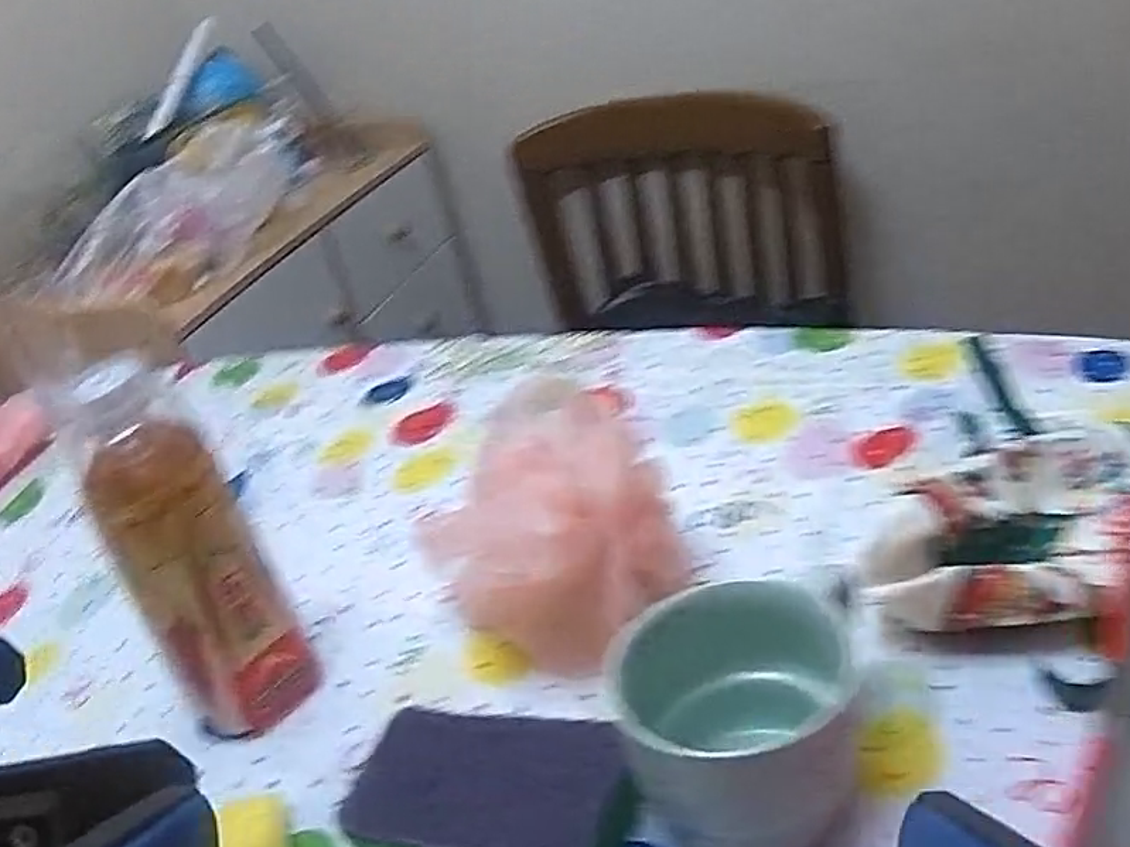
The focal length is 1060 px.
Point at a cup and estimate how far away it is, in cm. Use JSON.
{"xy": [738, 678], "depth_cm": 38.5}
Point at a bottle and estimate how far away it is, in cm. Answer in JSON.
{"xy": [173, 525], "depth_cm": 41.8}
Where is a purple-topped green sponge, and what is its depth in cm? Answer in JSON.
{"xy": [495, 805], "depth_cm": 37.0}
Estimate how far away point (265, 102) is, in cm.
122.9
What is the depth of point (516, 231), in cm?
138.8
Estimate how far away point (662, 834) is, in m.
0.37
